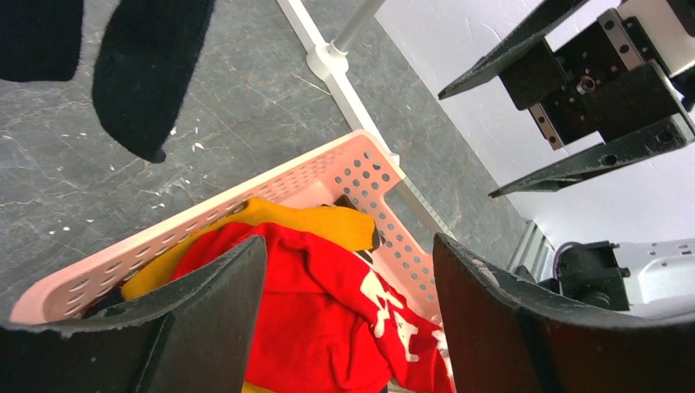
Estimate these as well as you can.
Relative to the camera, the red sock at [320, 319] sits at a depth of 24.0 centimetres.
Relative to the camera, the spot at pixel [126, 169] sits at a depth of 26.6 centimetres.
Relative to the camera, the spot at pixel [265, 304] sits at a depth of 22.5 centimetres.
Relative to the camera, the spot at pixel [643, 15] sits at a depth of 23.6 centimetres.
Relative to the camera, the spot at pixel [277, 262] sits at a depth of 23.0 centimetres.
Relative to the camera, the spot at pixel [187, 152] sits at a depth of 30.7 centimetres.
